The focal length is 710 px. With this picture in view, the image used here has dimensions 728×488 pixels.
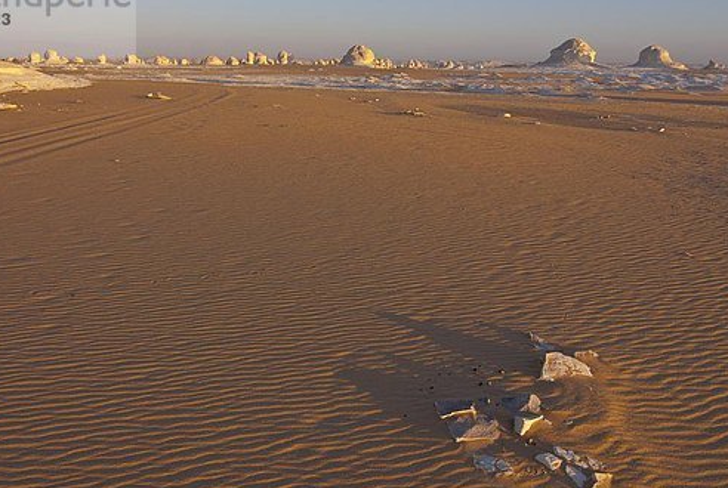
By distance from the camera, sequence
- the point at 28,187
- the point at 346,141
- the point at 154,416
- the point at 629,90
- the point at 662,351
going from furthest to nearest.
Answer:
the point at 629,90 → the point at 346,141 → the point at 28,187 → the point at 662,351 → the point at 154,416

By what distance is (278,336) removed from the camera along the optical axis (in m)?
7.75

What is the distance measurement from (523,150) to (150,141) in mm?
11944

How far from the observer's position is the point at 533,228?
511 inches

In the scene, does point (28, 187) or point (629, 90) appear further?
point (629, 90)

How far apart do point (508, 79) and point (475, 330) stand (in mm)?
71765

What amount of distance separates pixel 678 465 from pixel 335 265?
230 inches

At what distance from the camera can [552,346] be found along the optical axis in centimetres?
752

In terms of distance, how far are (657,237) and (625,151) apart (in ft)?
37.6

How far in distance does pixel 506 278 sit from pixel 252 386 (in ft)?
15.3

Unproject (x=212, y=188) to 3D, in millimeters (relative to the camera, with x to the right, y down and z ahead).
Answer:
(-3393, -1241, 15806)

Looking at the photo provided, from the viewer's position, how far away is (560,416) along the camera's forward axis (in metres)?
6.08

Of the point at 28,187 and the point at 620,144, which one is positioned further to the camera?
the point at 620,144

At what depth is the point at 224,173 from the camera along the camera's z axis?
1764 cm

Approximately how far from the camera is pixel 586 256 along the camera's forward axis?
11.3 m

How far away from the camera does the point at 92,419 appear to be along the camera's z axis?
5857 mm

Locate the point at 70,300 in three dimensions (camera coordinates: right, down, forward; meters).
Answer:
(-3.58, 0.69, 8.59)

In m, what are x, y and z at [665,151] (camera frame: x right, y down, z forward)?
(9.83, -3.02, 23.24)

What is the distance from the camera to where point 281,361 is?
7.14 meters

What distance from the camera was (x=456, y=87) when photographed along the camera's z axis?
60611 mm

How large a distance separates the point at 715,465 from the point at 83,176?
1484 cm

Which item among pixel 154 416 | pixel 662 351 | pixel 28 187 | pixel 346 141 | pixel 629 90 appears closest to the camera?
pixel 154 416

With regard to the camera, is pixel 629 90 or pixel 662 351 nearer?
pixel 662 351
